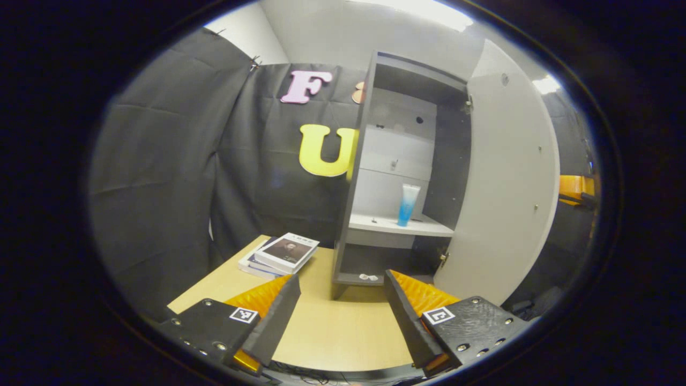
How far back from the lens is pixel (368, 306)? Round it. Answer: 55 centimeters.
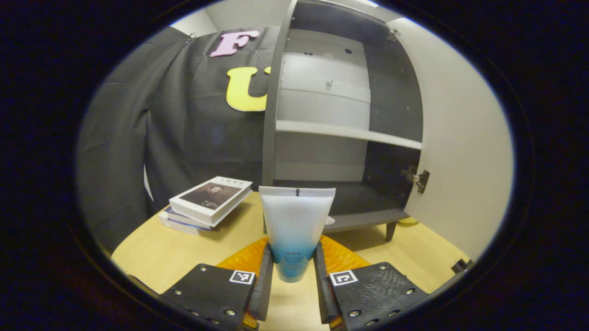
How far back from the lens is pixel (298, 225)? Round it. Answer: 8 centimeters.
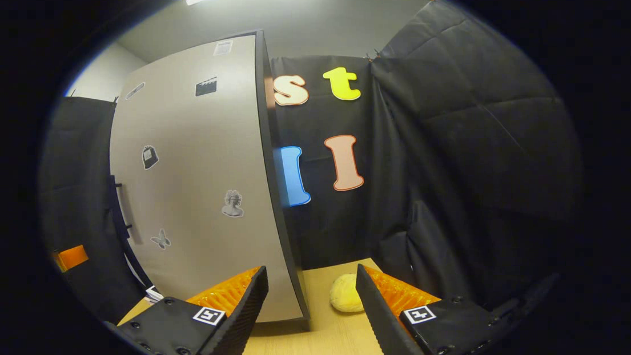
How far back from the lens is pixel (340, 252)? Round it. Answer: 86 centimeters.
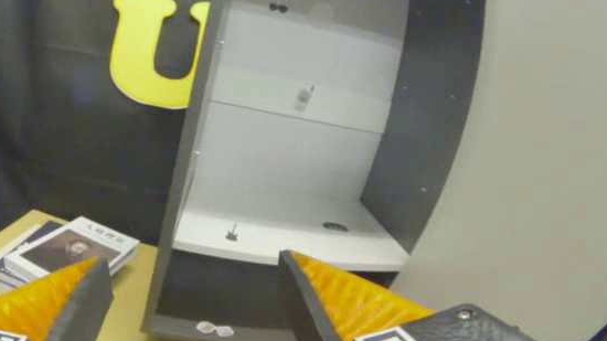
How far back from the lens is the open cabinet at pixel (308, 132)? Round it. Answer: 81 centimeters.
